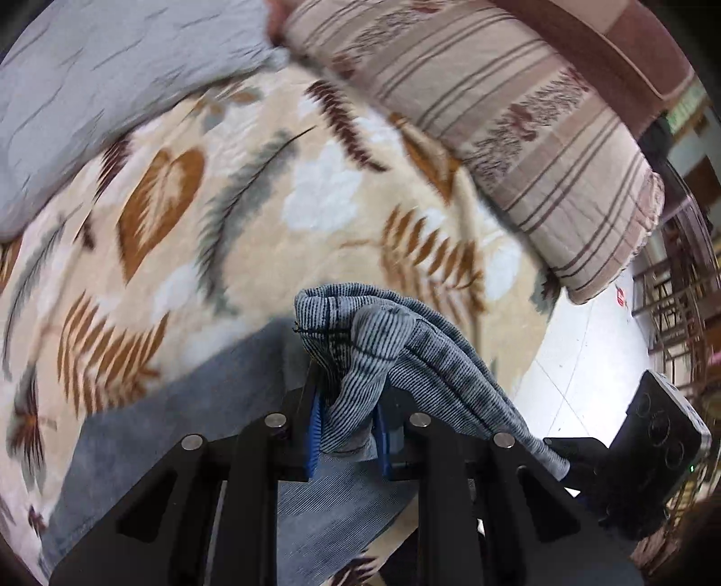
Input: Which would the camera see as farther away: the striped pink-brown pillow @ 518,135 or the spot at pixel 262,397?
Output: It's the striped pink-brown pillow @ 518,135.
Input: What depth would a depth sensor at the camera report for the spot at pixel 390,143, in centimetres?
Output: The spot at pixel 390,143 sits about 32.1 centimeters away.
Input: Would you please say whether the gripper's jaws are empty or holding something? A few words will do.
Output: Holding something
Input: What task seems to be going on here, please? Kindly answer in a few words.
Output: Handling or folding clothes
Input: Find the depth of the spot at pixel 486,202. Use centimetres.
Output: 31.0 centimeters, roughly.
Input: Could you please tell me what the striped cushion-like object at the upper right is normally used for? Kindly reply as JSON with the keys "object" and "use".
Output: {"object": "pillow", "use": "supporting the head while resting or sleeping"}
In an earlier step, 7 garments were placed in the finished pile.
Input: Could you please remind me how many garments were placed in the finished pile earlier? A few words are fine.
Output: 7 garments
